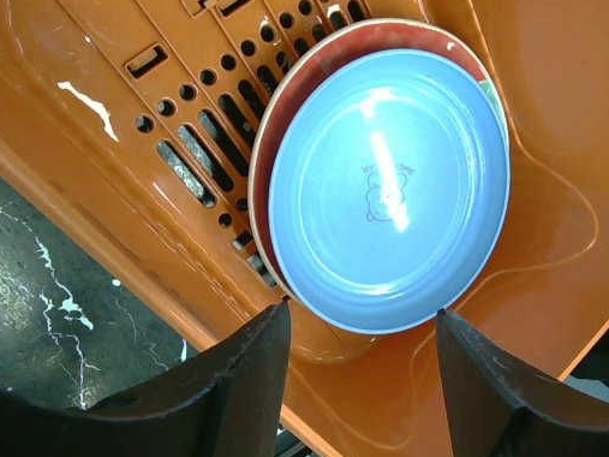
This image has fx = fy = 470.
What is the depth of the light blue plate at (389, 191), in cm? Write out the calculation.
Physical size ≈ 19.7 cm
Opposite edges: (331, 323), (447, 60)
Size in pixels = √((447 − 331)² + (323 − 60)²) = 287 px
Depth = focal length × physical size / size in pixels = 470 × 19.7 / 287 = 32.3 cm
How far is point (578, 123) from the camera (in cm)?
32.5
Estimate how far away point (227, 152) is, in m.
0.306
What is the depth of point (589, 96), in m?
0.303
